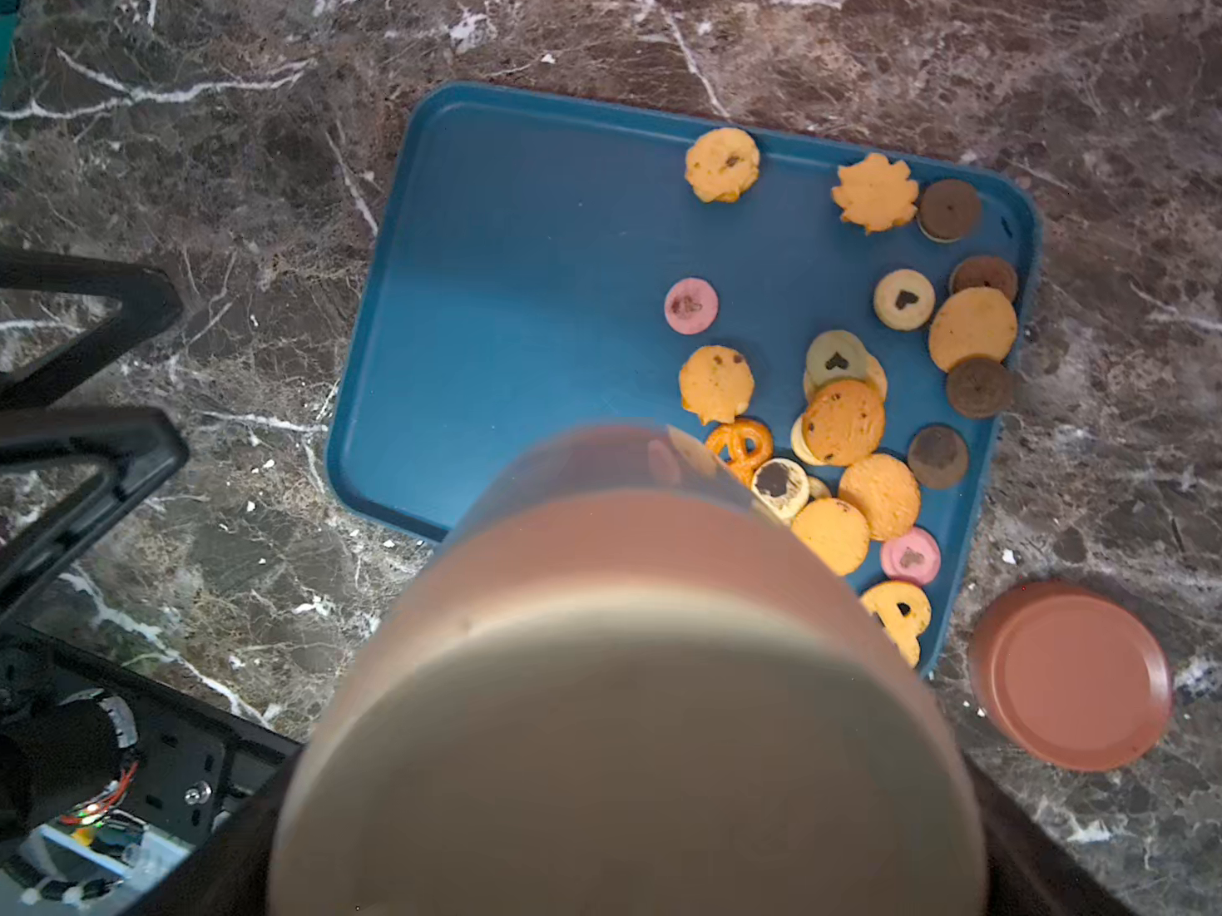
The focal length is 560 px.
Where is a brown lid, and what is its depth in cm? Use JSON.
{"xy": [1069, 675], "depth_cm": 27.6}
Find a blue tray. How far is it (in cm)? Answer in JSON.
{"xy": [521, 279], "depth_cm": 35.6}
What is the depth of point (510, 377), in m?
0.353
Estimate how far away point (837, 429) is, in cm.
29.7
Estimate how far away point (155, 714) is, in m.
0.377
